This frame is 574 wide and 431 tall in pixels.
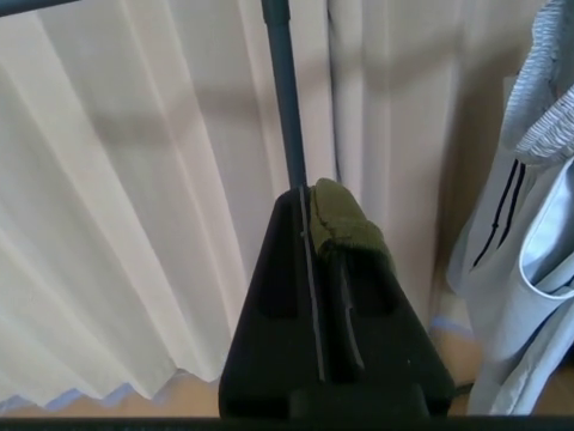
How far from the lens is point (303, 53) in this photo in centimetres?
55.3

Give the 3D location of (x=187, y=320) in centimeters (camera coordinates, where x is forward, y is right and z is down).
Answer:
(90.9, -23.6, 24.7)

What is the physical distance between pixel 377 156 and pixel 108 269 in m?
0.605

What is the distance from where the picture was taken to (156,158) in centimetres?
64.8

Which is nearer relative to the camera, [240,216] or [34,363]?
[240,216]

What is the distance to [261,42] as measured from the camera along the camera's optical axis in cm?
56.1

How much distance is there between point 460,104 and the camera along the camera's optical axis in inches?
26.28

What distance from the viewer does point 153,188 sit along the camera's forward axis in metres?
0.677

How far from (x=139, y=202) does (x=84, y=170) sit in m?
0.102

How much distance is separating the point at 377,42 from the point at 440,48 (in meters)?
0.100

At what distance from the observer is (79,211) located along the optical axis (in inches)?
27.69

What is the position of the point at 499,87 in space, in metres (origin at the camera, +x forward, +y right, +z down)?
(0.666, 0.364, -0.219)

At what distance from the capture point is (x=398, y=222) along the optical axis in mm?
847

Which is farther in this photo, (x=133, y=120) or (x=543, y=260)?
(x=133, y=120)

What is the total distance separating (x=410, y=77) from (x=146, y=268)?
0.613m

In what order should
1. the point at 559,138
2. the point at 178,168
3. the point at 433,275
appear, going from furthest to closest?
the point at 433,275 → the point at 178,168 → the point at 559,138

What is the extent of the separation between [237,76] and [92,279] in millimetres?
529

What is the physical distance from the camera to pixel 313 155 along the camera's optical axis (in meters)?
0.657

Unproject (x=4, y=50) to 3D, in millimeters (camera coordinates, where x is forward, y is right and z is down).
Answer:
(488, -363, -211)

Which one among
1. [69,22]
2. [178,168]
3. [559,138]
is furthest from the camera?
[178,168]

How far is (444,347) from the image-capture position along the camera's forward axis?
1.171 m

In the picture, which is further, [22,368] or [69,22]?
[22,368]

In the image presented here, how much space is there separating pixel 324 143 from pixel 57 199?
0.472 meters
